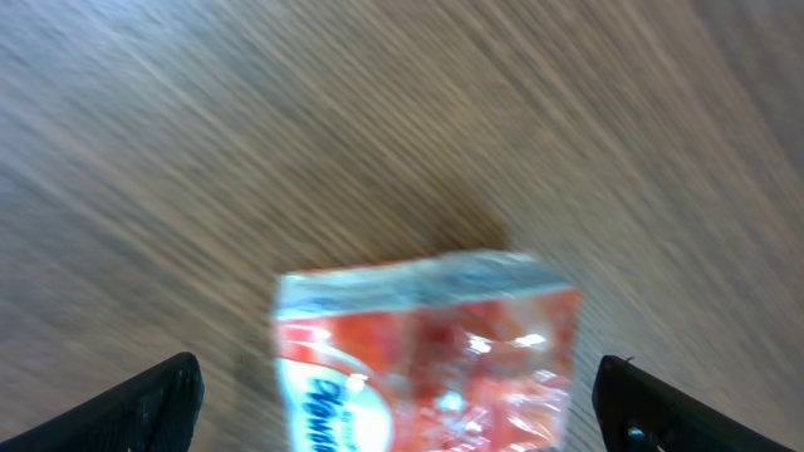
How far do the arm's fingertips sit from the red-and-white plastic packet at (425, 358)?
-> 0.010 metres.
